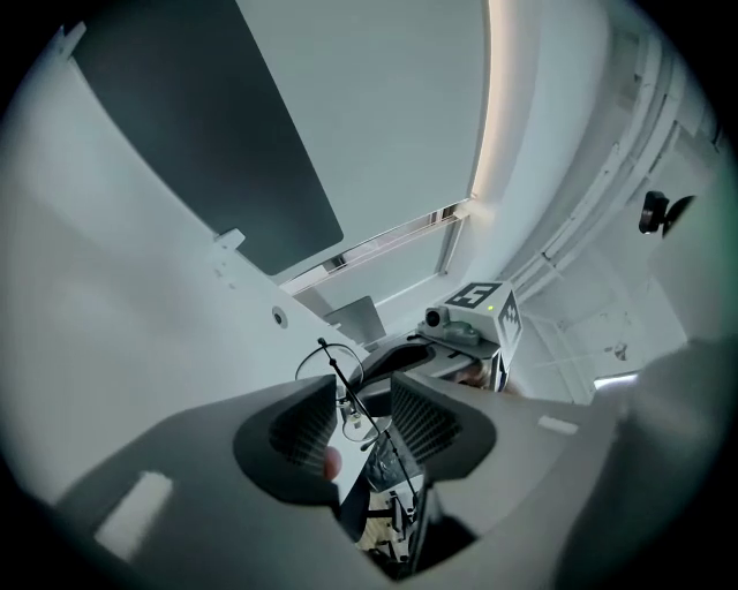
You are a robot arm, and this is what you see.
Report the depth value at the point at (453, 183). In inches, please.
28.5

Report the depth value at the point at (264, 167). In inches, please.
9.5

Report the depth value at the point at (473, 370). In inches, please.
5.3

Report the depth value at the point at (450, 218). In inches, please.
39.6

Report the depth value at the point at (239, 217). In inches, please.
11.5

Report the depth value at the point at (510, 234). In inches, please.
44.8

